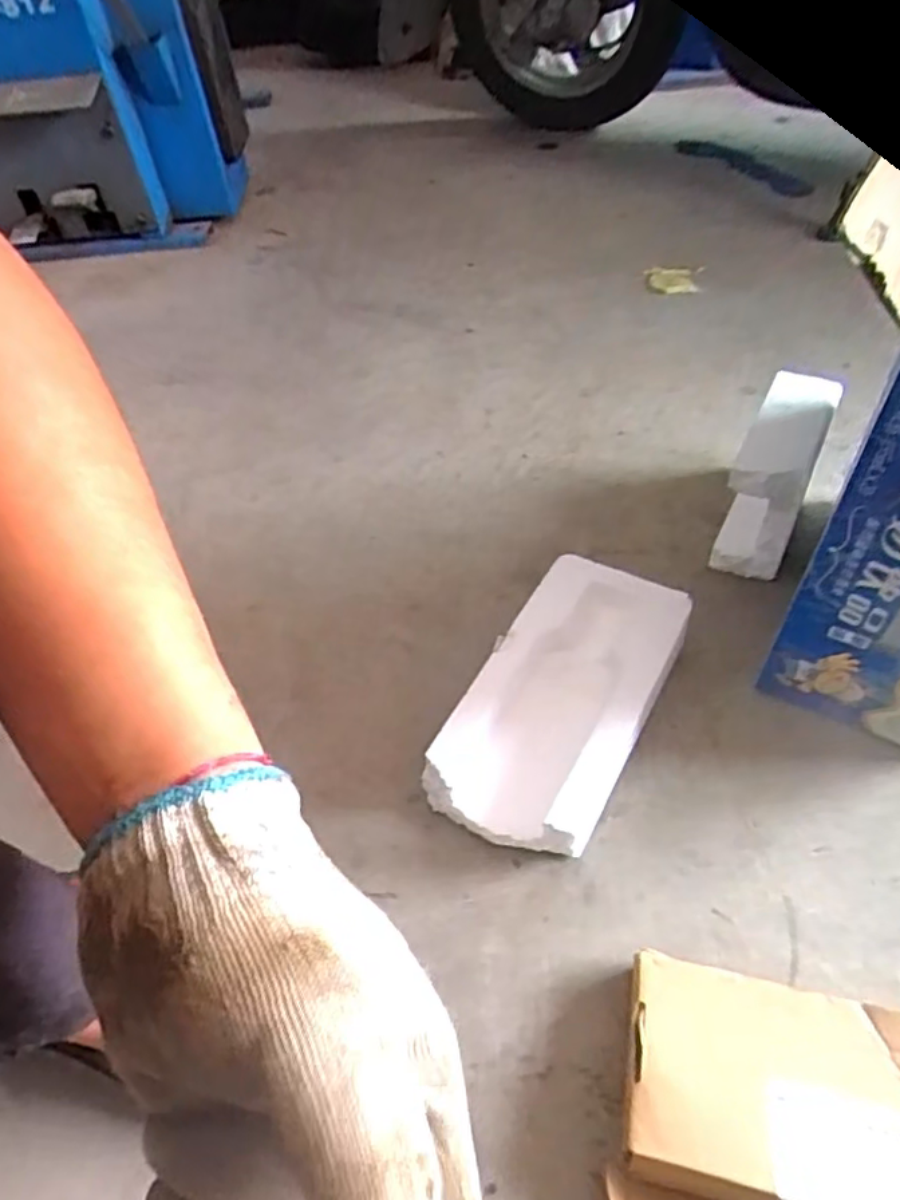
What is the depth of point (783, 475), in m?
0.602
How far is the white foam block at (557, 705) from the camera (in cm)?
53.4
